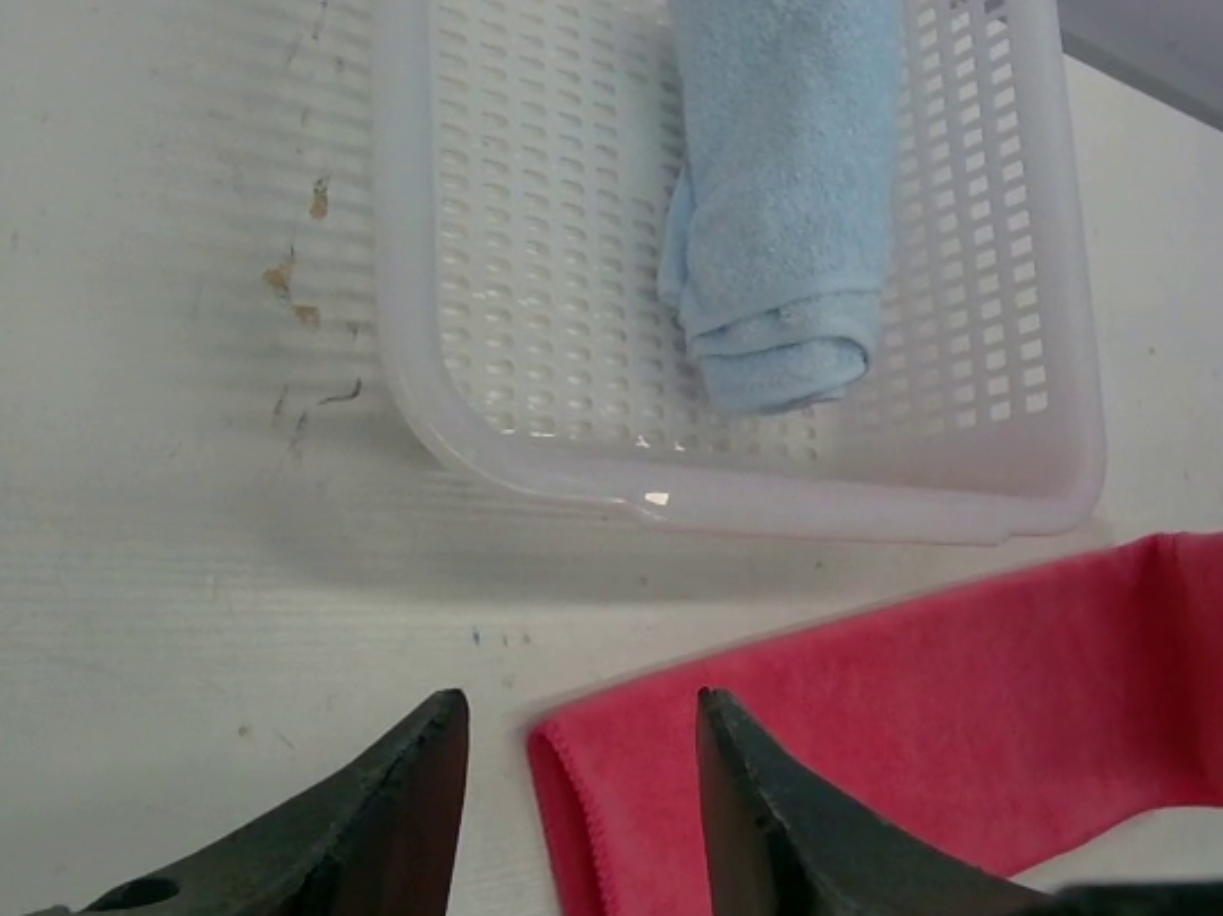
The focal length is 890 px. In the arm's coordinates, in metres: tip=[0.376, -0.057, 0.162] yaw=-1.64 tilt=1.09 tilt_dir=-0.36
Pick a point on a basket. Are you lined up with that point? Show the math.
Basket: pixel (530, 135)
Spot straight below the gripper: (366, 703)
Offset right in the image ≈ 0.048 m
Offset up in the image ≈ 0.211 m
Image right, in the arm's axes = (cos(yaw), sin(yaw)) = (cos(-1.64), sin(-1.64)) = (-0.069, -0.998)
Image up, in the arm's axes = (-sin(yaw), cos(yaw)) = (0.998, -0.069)
Move = offset right × image right + offset up × image up = 0.048 × (-0.069, -0.998) + 0.211 × (0.998, -0.069) = (0.207, -0.062) m
New position = tip + move = (0.376, -0.057) + (0.207, -0.062) = (0.583, -0.119) m
Distance to move = √(0.207² + (-0.062)²) = 0.216 m
Lined up (within 0.02 m)? 0.216 ≥ 0.02, so no
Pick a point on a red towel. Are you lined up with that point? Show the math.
Red towel: pixel (1010, 714)
Spot straight below the gripper: (366, 703)
Offset right in the image ≈ 0.291 m
Offset up in the image ≈ -0.004 m
Image right, in the arm's axes = (cos(yaw), sin(yaw)) = (cos(-1.64), sin(-1.64)) = (-0.069, -0.998)
Image up, in the arm's axes = (-sin(yaw), cos(yaw)) = (0.998, -0.069)
Move = offset right × image right + offset up × image up = 0.291 × (-0.069, -0.998) + (-0.004) × (0.998, -0.069) = (-0.024, -0.290) m
New position = tip + move = (0.376, -0.057) + (-0.024, -0.290) = (0.352, -0.347) m
Distance to move = √((-0.024)² + (-0.290)²) = 0.291 m
Lined up (within 0.02 m)? 0.291 ≥ 0.02, so no
